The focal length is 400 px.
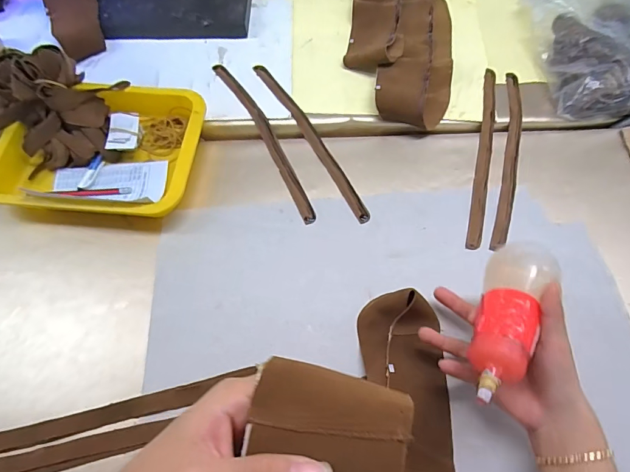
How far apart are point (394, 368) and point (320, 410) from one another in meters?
0.230

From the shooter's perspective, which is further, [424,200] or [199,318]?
[424,200]

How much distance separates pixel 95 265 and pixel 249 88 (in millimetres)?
331

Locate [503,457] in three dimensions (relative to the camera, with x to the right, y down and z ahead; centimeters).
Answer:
(18.3, 21.6, 37.3)

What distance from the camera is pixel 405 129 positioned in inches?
22.89

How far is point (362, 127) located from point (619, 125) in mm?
375

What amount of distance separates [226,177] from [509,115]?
1.378ft

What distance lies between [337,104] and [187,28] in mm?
283

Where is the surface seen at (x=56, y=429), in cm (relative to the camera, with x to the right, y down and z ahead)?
(-25.6, 19.3, 39.4)

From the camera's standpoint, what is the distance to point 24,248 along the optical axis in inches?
19.79

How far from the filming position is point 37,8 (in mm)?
726

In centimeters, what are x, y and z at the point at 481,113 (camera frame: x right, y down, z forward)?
(24.5, -17.8, 58.8)

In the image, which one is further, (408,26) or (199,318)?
(408,26)

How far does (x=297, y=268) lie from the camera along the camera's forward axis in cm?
48.1

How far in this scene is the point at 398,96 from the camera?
1.825ft

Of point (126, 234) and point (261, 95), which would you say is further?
point (261, 95)

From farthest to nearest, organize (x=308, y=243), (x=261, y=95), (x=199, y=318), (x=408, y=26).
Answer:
(x=408, y=26) → (x=261, y=95) → (x=308, y=243) → (x=199, y=318)

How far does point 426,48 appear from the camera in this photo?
0.645 metres

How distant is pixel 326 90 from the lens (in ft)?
2.029

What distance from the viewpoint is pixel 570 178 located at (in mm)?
542

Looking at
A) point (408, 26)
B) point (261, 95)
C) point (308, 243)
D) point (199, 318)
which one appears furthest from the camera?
point (408, 26)

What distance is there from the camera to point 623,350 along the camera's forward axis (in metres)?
0.415

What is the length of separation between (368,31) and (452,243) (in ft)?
1.307
